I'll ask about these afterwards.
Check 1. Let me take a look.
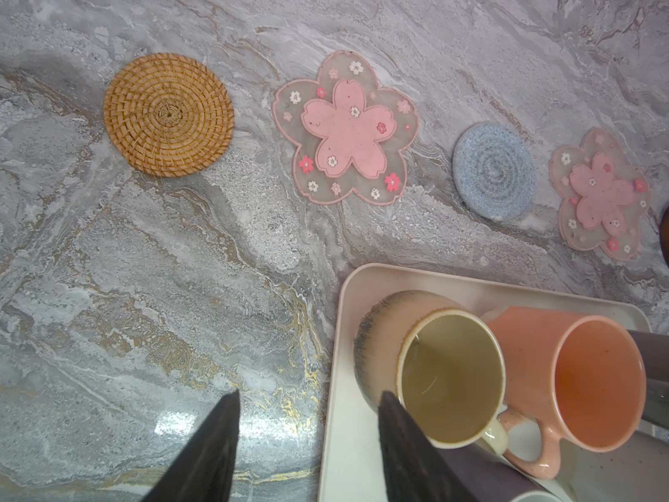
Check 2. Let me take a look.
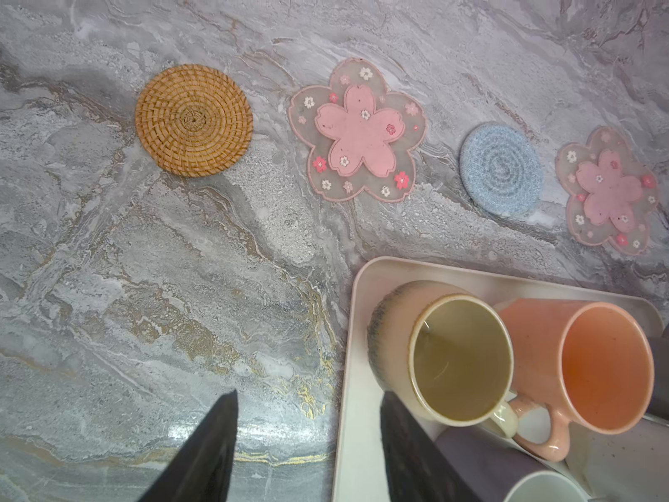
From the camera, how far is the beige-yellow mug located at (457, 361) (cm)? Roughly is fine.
26
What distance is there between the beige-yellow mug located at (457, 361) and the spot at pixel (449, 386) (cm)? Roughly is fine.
2
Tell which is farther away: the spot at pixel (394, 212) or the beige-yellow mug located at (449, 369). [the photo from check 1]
spot at pixel (394, 212)
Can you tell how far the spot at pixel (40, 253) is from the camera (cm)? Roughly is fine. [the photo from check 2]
22
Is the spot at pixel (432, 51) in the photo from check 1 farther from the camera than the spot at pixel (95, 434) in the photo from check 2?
yes
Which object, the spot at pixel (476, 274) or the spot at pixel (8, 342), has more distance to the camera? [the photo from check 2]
spot at pixel (476, 274)
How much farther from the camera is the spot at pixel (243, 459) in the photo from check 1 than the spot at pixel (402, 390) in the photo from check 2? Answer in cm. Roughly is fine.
3
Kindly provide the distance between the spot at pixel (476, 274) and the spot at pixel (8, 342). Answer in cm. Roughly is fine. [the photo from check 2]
44
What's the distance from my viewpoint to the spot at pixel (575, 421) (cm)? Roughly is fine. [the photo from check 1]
25
